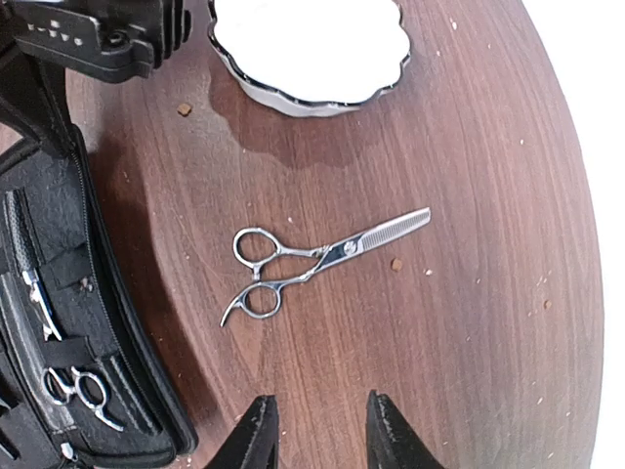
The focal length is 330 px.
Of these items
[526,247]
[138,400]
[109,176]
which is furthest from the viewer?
[526,247]

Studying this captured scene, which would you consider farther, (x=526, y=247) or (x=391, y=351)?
(x=526, y=247)

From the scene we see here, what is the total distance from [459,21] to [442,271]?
0.262 metres

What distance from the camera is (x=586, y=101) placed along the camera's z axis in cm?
30.8

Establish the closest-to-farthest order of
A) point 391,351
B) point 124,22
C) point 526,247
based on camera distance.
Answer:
point 124,22
point 391,351
point 526,247

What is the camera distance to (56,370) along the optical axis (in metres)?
0.158

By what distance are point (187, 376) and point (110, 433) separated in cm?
7.4

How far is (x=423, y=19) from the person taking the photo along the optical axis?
0.265 metres

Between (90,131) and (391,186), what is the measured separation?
22.1 cm

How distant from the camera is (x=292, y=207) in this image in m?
0.219

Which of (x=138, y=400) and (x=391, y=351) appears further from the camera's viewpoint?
(x=391, y=351)

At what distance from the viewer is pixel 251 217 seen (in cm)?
21.2

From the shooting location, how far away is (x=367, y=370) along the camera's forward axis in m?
0.226

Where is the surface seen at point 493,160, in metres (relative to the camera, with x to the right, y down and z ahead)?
(0.163, -0.066, 0.272)

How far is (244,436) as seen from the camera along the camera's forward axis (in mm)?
68

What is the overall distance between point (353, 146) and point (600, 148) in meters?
0.351

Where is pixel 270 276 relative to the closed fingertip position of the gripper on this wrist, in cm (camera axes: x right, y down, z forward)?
(-3.2, -2.6, 12.0)

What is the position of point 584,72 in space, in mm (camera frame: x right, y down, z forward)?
(347, -207, 297)

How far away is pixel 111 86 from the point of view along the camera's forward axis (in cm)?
19.0

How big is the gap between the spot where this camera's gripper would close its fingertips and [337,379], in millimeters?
137

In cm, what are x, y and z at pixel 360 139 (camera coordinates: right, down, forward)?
(3.2, -6.9, 23.6)

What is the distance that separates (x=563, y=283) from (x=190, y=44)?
0.424 metres

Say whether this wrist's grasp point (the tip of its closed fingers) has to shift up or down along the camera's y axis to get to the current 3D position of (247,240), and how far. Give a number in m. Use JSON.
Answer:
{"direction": "up", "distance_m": 0.049}

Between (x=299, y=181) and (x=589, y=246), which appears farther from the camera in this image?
(x=589, y=246)

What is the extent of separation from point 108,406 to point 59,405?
1.67 inches

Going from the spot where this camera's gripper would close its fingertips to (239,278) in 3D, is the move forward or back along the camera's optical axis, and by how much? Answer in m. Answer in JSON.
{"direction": "forward", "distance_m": 0.115}

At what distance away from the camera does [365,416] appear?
0.731 feet
